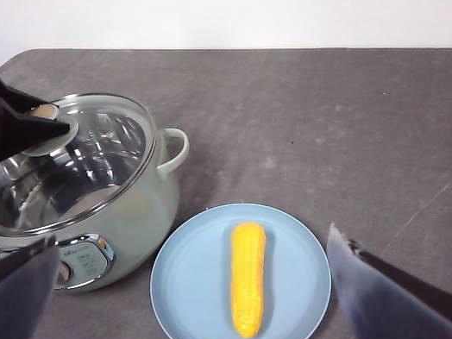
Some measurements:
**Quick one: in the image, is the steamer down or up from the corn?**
Up

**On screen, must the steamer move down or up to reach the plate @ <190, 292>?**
Down

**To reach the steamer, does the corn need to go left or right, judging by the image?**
Left

